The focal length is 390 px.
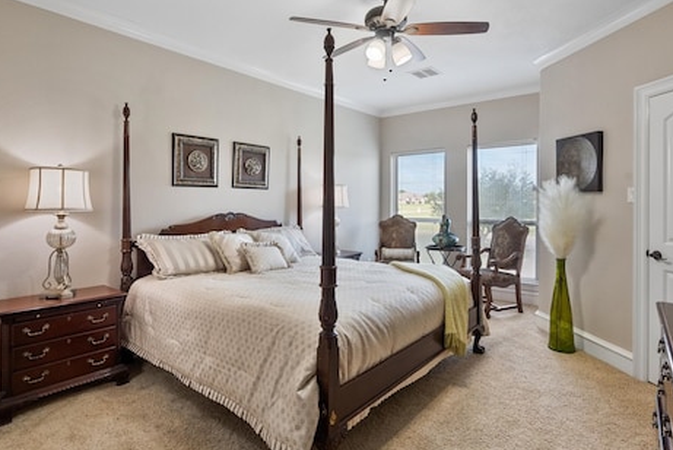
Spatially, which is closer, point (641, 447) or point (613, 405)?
point (641, 447)

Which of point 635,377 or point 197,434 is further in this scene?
point 635,377

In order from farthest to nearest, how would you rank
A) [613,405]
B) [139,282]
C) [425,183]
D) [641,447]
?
[425,183]
[139,282]
[613,405]
[641,447]

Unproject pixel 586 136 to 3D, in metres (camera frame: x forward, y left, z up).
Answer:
(3.35, -2.17, 0.78)

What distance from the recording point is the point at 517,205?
16.6 feet

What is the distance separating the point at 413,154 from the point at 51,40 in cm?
457

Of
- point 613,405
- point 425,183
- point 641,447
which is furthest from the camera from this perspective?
point 425,183

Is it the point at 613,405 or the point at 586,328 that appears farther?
the point at 586,328

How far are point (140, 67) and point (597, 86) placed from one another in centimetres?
393

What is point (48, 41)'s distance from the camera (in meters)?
2.83

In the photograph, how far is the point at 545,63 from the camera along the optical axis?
3.84 metres

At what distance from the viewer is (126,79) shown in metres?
3.27

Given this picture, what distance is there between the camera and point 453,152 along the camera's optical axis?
218 inches

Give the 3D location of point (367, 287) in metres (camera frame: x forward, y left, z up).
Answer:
(2.70, -0.21, -0.41)

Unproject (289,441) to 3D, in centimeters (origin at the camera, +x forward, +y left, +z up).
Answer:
(184, 21, -98)

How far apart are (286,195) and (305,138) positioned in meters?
0.79

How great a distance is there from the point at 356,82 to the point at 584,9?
244 cm

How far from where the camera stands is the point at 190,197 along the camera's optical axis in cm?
378

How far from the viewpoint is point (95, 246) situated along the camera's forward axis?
3151 millimetres

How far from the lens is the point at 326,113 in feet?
6.66

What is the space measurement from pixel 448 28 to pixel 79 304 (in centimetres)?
303

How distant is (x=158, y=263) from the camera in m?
3.14

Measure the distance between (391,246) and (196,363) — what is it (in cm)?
351
